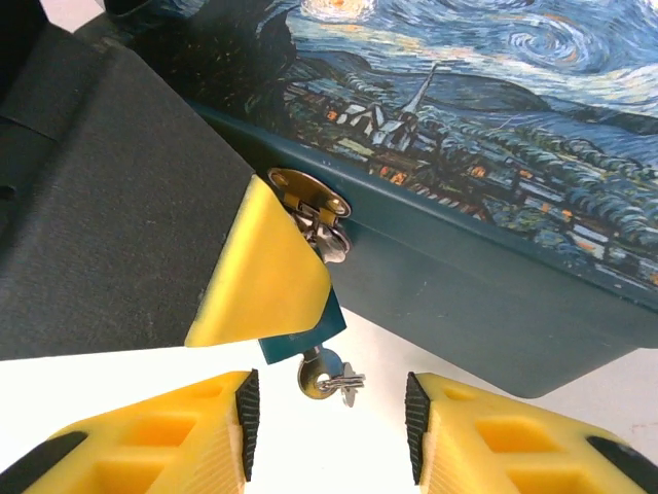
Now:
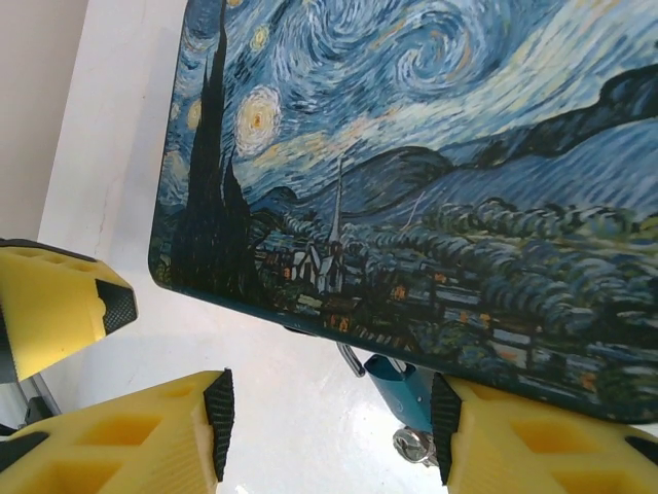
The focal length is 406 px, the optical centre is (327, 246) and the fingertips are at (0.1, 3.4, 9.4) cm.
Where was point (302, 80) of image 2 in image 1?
[408, 3]
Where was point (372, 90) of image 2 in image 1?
[483, 38]
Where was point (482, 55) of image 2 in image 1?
[585, 62]
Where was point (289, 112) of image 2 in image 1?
[384, 14]
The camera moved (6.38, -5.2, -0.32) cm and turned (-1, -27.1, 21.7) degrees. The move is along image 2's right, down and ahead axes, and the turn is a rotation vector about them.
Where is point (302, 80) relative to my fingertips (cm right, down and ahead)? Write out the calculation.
Match in image 1: (408, 3)
Lens distortion: small
With the camera's turn undone = (408, 3) rotated by (1, 27.1, -21.7) degrees = (515, -105)
Parallax in x = 515 − 302 = 213 px
Pixels from centre = 515 − 327 = 188 px
Depth = (focal length × move right − pixels from centre × move ahead) ÷ parallax = (406 × 6.38 − 188 × (-0.32)) ÷ 213 = (2590.28 − (-60.16)) ÷ 213 = 2650.44 ÷ 213 = 12.4 cm
Right of the camera = (x − centre x) × depth ÷ focal length = (302 − 327) × 12.4 ÷ 406 = -0.8 cm
Down from the camera = (y − centre y) × depth ÷ focal length = (80 − 246) × 12.4 ÷ 406 = -5.1 cm
Offset = (right, down, depth) − fingertips = (-0.8, -5.1, 12.4) − (0.1, 3.4, 9.4) = (-0.9, -8.5, 3.0) cm
Between the fingers? no
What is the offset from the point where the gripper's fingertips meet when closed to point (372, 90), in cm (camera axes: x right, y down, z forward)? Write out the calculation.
Match in image 1: (483, 38)
Lens distortion: small
With the camera's turn undone = (483, 38) rotated by (1, 27.1, -21.7) degrees = (635, -138)
Parallax in x = 635 − 372 = 263 px
Pixels from centre = 635 − 327 = 308 px
Depth = (focal length × move right − pixels from centre × move ahead) ÷ parallax = (406 × 6.38 − 308 × (-0.32)) ÷ 263 = (2590.28 − (-98.56)) ÷ 263 = 2688.84 ÷ 263 = 10.2 cm
Right of the camera = (x − centre x) × depth ÷ focal length = (372 − 327) × 10.2 ÷ 406 = 1.1 cm
Down from the camera = (y − centre y) × depth ÷ focal length = (90 − 246) × 10.2 ÷ 406 = -3.9 cm
Offset = (right, down, depth) − fingertips = (1.1, -3.9, 10.2) − (0.1, 3.4, 9.4) = (1.0, -7.3, 0.8) cm
Between the fingers? no
